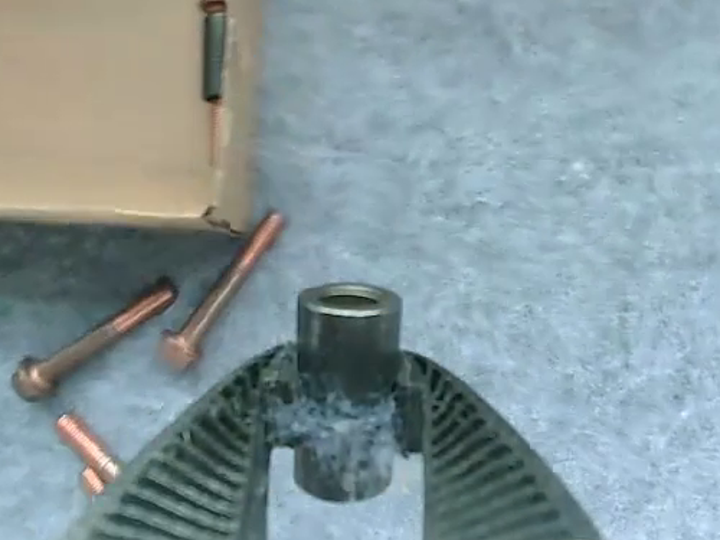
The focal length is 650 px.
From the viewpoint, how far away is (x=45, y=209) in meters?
0.24

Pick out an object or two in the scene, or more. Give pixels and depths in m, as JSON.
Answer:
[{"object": "cardboard box", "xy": [82, 193], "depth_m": 0.255}, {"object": "black sleeve", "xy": [350, 320], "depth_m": 0.104}]

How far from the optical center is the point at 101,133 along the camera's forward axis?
288 mm

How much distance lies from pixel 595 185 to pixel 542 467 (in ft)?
0.64

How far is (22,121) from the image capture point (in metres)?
0.29

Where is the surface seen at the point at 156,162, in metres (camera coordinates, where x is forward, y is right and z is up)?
(0.284, -0.088, 0.047)

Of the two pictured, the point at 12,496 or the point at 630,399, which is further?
the point at 12,496

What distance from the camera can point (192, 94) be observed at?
0.28 metres

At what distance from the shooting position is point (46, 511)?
28.7 cm

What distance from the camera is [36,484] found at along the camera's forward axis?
0.945ft

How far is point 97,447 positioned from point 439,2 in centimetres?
23.7

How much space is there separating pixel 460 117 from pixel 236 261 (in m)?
0.11

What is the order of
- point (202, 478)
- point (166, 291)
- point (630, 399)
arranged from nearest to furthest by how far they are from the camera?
point (202, 478)
point (630, 399)
point (166, 291)

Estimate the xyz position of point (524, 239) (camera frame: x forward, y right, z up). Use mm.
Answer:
(264, 68, 12)

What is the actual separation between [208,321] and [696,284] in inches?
7.80

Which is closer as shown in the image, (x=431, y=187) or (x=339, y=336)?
(x=339, y=336)

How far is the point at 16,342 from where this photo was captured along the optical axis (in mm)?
292

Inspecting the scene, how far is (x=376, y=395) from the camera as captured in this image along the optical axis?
10.9 cm
